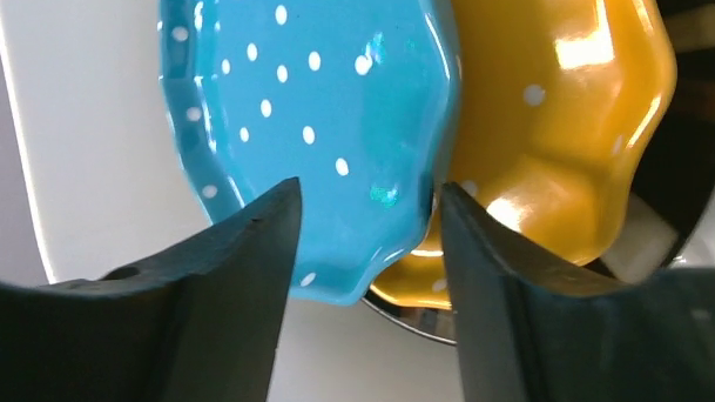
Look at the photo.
How far is the blue dotted plate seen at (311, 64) from where the picture was taken? Tell me briefly. Its depth is about 18.7 centimetres.
How far should the hand move laterally to line up with the blue dotted plate? Tell me briefly. Roughly 2.5 centimetres left.
